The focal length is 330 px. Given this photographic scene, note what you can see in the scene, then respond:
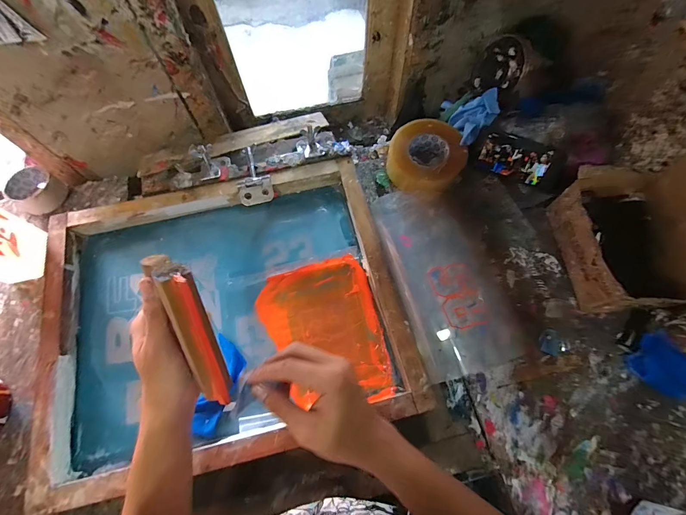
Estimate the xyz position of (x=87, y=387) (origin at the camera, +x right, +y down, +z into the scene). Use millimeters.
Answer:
(-405, 205, 519)

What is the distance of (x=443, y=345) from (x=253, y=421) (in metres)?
0.31

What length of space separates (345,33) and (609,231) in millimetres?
1565

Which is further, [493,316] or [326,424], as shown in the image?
[493,316]

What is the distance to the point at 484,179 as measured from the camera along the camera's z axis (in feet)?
2.11

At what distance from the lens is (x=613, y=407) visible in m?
0.48

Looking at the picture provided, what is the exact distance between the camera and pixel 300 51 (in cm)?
167.1

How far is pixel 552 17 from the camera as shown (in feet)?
2.12

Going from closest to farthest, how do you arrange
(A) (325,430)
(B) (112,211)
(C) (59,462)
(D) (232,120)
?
(A) (325,430) < (C) (59,462) < (B) (112,211) < (D) (232,120)

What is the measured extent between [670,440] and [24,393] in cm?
94.7

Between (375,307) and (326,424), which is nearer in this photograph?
(326,424)

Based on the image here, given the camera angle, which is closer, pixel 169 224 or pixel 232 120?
pixel 169 224

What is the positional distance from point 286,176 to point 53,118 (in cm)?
43.0

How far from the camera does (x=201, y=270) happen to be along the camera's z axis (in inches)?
22.86

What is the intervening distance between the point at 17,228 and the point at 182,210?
257mm

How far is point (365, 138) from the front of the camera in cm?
85.7

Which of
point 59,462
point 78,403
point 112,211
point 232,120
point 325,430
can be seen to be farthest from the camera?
point 232,120

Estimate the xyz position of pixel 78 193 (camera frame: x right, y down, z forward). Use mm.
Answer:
(-526, -127, 649)

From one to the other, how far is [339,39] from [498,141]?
55.88 inches

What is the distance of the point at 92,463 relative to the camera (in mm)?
471

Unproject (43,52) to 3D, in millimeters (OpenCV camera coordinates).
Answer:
(-449, -307, 491)

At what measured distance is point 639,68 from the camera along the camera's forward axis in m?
0.53

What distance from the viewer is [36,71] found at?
513 mm
